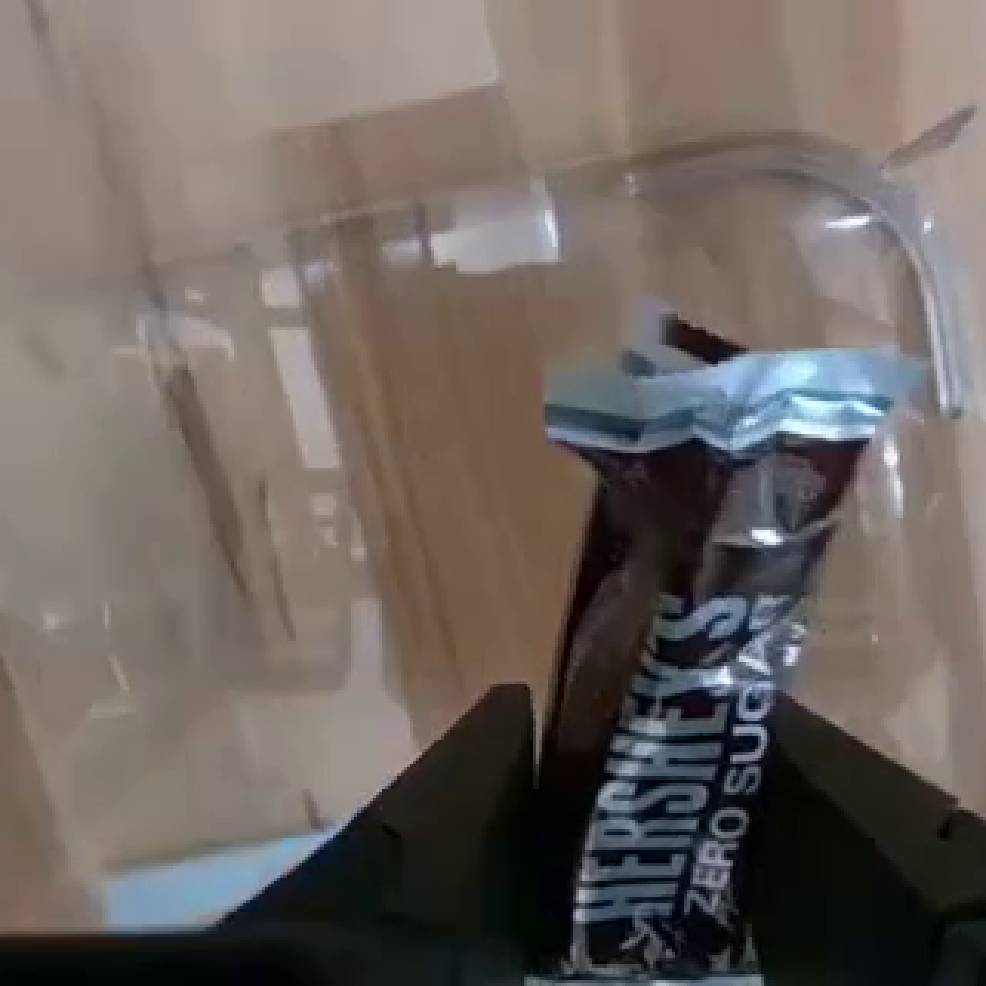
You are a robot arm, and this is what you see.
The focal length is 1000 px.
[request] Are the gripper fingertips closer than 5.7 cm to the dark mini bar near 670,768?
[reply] yes
